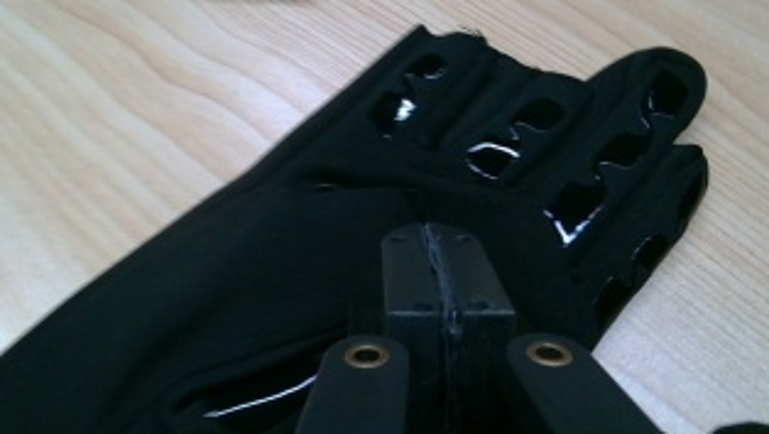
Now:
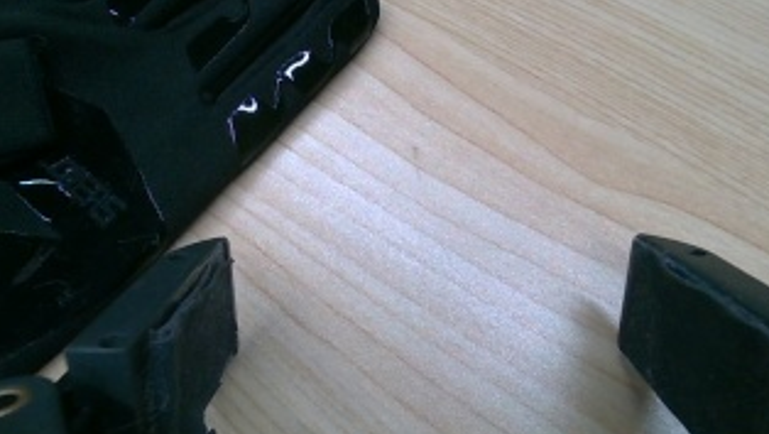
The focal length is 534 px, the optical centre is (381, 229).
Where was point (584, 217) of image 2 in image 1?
hidden
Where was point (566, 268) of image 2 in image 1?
hidden
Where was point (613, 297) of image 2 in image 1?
hidden
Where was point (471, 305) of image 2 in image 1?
hidden
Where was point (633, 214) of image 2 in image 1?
hidden
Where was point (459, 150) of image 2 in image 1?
hidden
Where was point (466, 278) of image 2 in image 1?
hidden
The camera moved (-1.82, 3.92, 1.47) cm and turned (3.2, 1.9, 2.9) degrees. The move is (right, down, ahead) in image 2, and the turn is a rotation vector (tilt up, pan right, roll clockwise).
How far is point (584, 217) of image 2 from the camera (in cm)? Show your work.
Match in image 1: hidden, so can't triangulate
Depth by eye ≈ 11.9 cm
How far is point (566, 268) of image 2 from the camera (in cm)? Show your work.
Match in image 1: hidden, so can't triangulate
Depth by eye ≈ 11.3 cm
